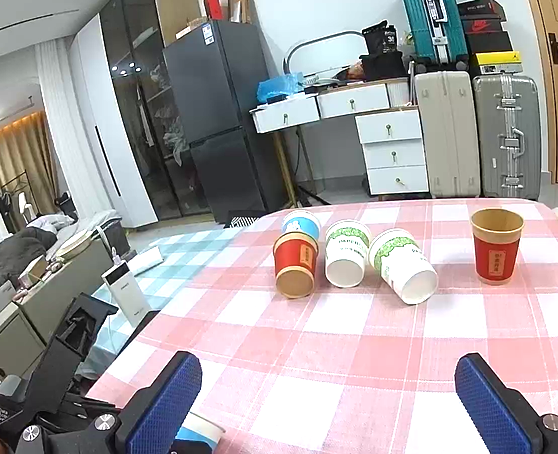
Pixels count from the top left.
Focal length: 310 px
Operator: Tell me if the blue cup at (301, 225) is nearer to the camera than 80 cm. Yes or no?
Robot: Yes.
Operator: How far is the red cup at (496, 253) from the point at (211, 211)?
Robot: 252 cm.
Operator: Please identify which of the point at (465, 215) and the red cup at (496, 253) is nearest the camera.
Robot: The red cup at (496, 253).
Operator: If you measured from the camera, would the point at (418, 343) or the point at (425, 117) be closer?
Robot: The point at (418, 343).
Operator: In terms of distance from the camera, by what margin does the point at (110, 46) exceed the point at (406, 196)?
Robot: 60 cm.
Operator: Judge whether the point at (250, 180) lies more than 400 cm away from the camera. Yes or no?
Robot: No.
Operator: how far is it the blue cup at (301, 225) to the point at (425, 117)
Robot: 138 cm.
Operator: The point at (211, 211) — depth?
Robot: 267 cm.
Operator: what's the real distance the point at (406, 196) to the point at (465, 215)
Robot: 137 cm.
